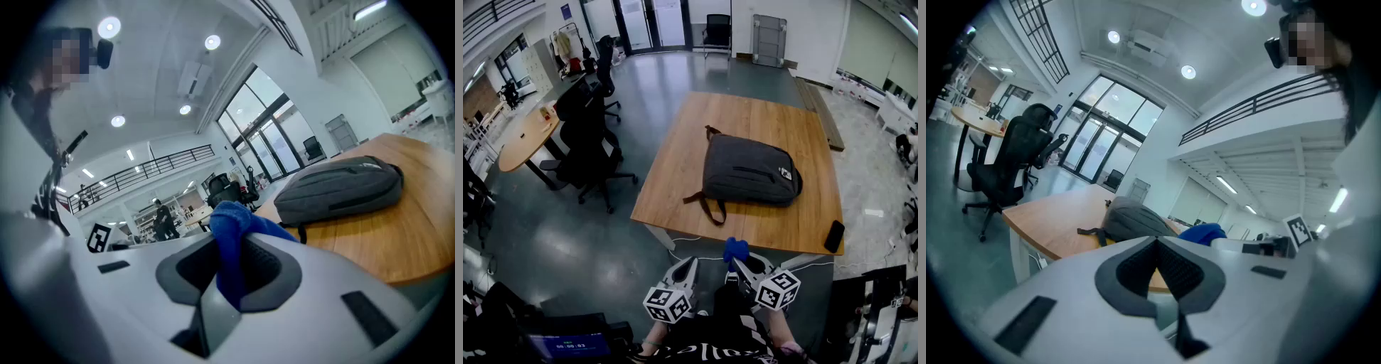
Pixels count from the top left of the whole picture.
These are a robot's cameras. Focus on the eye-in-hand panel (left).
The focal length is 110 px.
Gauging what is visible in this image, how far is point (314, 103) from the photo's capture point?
2324mm

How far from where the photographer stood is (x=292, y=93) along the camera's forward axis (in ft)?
8.63

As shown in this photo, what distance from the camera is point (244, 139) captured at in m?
5.07

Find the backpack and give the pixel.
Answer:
[340,186]

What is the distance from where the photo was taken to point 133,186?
143.05 inches

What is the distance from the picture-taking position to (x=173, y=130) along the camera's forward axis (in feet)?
18.00

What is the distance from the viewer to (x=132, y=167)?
391.6cm

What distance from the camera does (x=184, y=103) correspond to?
4.70m

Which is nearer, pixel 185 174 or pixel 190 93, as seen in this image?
pixel 190 93

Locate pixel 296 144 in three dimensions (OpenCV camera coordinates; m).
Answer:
(2.560, -1.307, 3.498)

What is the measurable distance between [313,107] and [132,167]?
7.30 metres

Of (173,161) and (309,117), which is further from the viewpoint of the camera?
(173,161)

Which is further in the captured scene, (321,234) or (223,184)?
(223,184)

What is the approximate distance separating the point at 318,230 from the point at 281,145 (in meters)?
4.42

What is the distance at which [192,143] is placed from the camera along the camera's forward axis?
615.3 cm

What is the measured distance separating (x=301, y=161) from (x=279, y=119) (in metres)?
1.80

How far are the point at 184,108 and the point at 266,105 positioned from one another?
3703 mm

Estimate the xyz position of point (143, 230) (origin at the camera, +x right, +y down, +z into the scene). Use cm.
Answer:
(-350.9, 211.4, 350.6)

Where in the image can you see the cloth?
(231,245)
